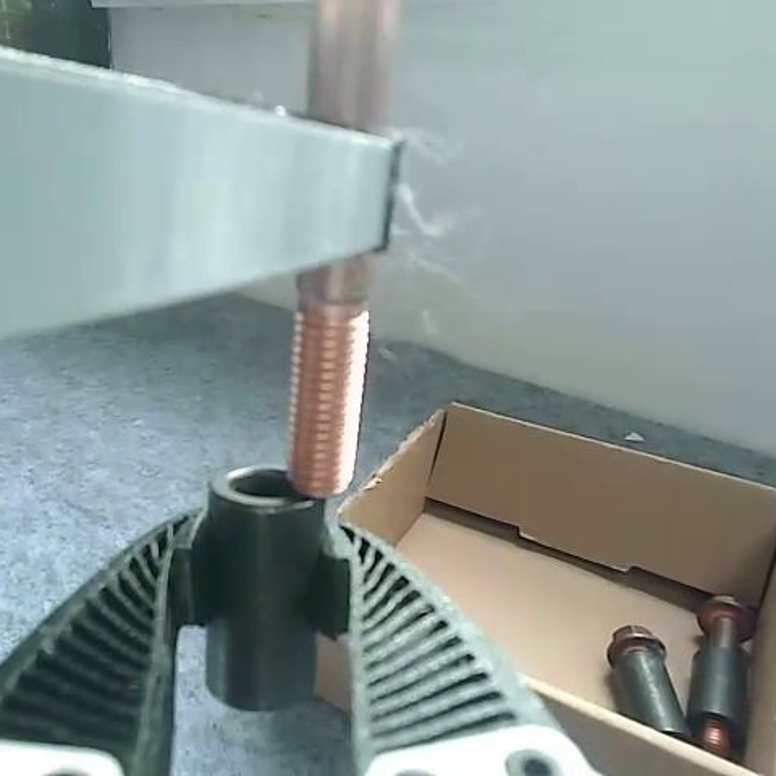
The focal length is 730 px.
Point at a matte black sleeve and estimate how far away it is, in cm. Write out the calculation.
Location: (257, 615)
Opposite edges: (260, 468), (260, 710)
Apparent size = 710 - 468 = 242 px
Physical size ≈ 3.8 cm
Depth = focal length × physical size / apparent size = 730 × 3.8 / 242 = 11.5 cm
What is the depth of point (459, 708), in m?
0.080
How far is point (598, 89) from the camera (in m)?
0.429
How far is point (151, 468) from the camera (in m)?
0.415
